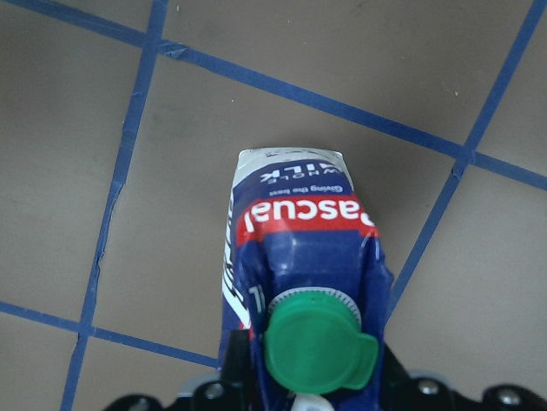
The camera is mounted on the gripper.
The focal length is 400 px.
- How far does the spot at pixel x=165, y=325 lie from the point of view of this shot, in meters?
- 0.342 meters
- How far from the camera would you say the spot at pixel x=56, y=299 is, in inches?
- 13.1 inches
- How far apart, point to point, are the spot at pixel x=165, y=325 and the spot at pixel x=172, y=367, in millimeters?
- 44 millimeters
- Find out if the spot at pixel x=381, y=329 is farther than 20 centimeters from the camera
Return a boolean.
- false
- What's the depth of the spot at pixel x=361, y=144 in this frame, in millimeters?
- 292 millimeters
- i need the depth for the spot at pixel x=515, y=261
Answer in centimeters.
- 32.2 centimeters
